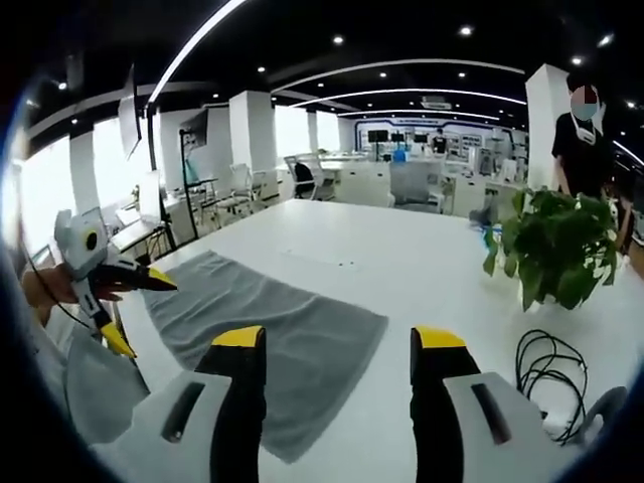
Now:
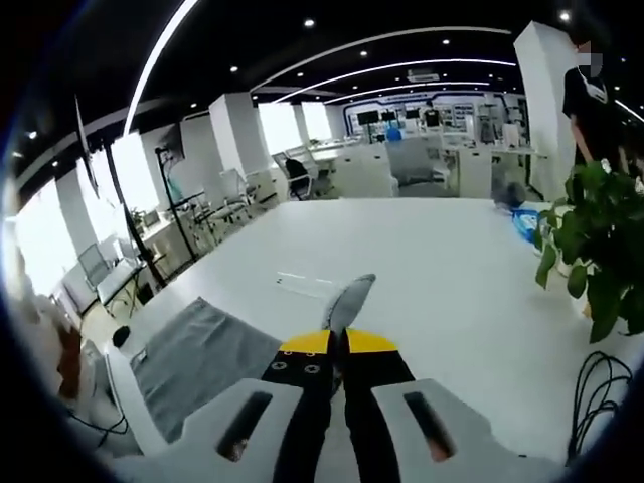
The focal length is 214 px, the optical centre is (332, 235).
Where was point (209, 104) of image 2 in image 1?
[230, 97]
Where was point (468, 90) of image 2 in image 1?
[478, 122]
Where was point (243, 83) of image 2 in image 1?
[265, 83]
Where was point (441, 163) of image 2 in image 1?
[437, 188]
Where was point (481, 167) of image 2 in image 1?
[474, 197]
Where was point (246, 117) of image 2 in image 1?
[263, 116]
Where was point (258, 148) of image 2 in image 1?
[269, 148]
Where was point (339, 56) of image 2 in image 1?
[360, 74]
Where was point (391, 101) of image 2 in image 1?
[403, 123]
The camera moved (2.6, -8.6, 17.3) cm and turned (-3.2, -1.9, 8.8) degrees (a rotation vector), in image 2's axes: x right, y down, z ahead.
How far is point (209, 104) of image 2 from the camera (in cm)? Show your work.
In image 1: (230, 97)
Lens distortion: too large to triangulate
Depth by eye ~ 371.1 cm
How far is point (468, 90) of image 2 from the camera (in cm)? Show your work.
In image 1: (478, 122)
Lens distortion: too large to triangulate
Depth by eye ~ 434.0 cm
